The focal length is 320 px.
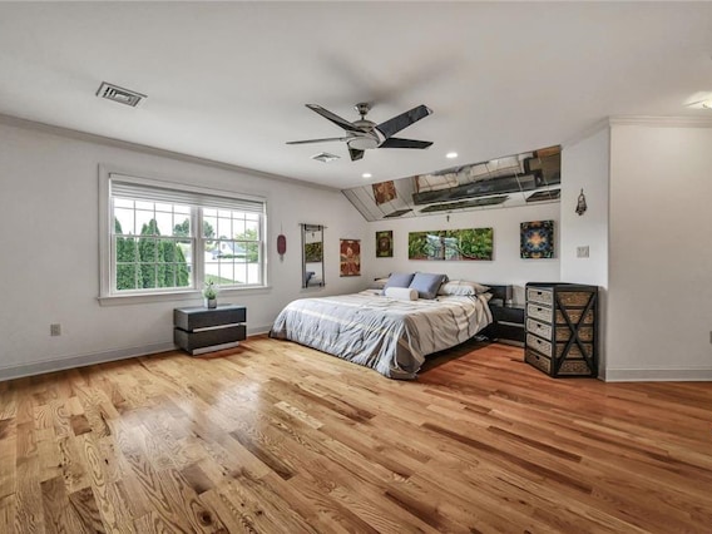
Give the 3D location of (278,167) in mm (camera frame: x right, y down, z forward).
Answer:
(-1142, -1484, 4737)

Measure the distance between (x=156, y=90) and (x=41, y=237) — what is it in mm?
2129

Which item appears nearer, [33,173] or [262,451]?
[262,451]

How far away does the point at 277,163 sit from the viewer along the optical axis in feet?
14.9

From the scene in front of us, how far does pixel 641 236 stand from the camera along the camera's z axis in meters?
3.04

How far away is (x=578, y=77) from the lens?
2344 mm

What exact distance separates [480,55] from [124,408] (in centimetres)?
372

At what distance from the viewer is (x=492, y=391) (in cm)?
287

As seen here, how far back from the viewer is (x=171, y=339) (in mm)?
4229

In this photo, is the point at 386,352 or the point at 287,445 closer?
the point at 287,445

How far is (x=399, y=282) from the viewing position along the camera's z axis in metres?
5.56

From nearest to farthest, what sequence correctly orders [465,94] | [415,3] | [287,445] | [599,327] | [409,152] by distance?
[415,3], [287,445], [465,94], [599,327], [409,152]

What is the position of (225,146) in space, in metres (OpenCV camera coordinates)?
(-1.58, -1.46, 3.85)

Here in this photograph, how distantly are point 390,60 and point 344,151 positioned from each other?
1858 mm

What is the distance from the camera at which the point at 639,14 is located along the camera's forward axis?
5.69 feet

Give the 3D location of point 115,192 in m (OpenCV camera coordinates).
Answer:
(-2.85, -0.89, 3.81)

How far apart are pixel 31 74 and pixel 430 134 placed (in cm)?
340

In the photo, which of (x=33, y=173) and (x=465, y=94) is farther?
(x=33, y=173)

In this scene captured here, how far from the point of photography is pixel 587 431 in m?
2.17

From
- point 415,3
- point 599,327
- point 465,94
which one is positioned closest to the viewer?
point 415,3

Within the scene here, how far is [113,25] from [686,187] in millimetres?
4753

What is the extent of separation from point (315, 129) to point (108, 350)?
3.49 metres

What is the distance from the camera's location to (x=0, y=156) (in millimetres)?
3130
